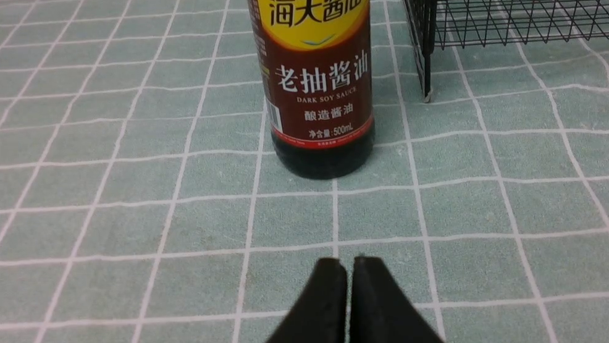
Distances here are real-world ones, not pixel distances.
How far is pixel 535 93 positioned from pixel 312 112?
0.175 meters

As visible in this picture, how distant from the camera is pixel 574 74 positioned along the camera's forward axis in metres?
0.382

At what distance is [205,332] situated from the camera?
0.266 metres

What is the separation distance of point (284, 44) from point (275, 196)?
0.099 m

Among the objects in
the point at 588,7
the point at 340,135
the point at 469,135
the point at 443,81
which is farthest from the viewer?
the point at 588,7

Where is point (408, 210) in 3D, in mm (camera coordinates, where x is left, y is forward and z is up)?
(-58, 308, -22)

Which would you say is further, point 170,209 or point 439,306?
point 170,209

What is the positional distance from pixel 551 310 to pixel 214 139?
8.84 inches

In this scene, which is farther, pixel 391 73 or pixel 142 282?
pixel 391 73

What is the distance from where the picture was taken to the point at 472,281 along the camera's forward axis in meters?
0.271

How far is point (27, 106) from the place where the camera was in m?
0.420

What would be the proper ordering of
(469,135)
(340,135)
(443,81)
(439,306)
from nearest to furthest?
(439,306) < (340,135) < (469,135) < (443,81)

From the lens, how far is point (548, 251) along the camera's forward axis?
0.914 feet

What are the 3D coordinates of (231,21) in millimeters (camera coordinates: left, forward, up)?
(63, 487, 131)

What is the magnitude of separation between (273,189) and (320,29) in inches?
4.33

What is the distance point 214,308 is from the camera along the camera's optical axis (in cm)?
27.5

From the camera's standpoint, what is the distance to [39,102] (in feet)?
1.385

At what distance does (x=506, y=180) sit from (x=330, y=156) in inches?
4.06

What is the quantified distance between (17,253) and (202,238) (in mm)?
101

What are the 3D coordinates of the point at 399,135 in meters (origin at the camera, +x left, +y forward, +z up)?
(-0.061, 0.355, 0.023)

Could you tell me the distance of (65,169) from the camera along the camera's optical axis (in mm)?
363

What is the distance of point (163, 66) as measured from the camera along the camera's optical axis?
0.443 m

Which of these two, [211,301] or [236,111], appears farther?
[236,111]
